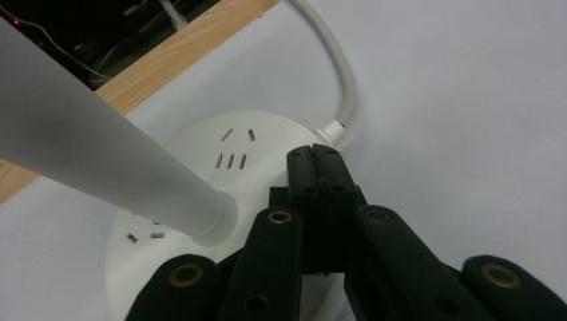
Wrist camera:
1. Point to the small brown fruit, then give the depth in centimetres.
no small brown fruit visible
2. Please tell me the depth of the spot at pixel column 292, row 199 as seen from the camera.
about 7.9cm
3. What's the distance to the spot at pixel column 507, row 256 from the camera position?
about 11.2cm
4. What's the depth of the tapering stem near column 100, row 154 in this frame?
about 7.0cm
